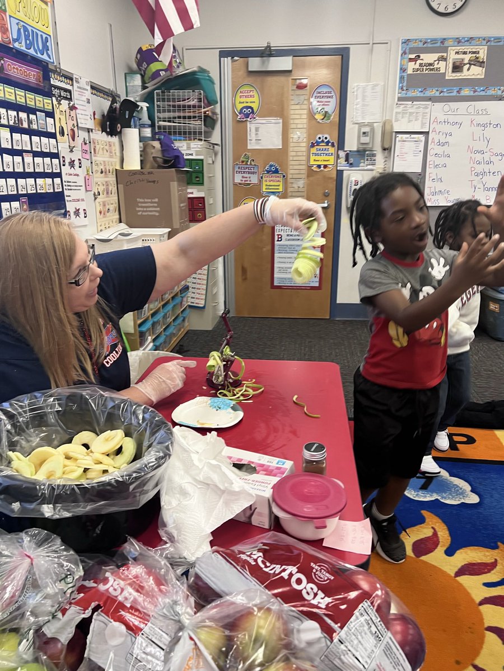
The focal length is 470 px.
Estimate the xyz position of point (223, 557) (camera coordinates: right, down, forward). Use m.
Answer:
(-0.03, 0.27, 0.57)

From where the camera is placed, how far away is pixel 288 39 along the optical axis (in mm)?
3797

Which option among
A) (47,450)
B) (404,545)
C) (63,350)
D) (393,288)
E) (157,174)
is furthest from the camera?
(157,174)

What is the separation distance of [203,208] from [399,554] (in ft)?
9.83

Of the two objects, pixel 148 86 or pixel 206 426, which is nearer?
pixel 206 426

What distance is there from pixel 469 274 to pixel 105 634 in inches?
38.6

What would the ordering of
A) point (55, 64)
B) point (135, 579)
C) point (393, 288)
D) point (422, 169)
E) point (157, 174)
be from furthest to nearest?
point (422, 169) > point (157, 174) > point (55, 64) > point (393, 288) > point (135, 579)

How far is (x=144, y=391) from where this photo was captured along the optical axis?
1.19 meters

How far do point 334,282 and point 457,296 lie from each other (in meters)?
3.21

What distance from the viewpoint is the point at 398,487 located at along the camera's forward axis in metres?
1.57

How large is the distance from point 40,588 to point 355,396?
1144mm

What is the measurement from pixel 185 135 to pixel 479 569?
339 cm

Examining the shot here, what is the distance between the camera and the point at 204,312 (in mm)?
4090

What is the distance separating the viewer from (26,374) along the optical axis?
3.27ft

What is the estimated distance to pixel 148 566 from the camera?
588 millimetres

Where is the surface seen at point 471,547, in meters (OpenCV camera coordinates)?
(0.77, 0.75, 1.67)

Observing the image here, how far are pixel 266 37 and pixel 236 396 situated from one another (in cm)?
361

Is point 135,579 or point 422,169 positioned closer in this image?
point 135,579

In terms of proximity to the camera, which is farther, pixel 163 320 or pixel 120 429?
pixel 163 320

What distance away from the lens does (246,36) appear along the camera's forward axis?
12.5ft

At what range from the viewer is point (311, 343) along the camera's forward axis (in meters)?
3.79

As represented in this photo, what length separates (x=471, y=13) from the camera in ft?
11.8

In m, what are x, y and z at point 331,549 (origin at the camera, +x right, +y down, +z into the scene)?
(0.12, 0.33, 0.74)
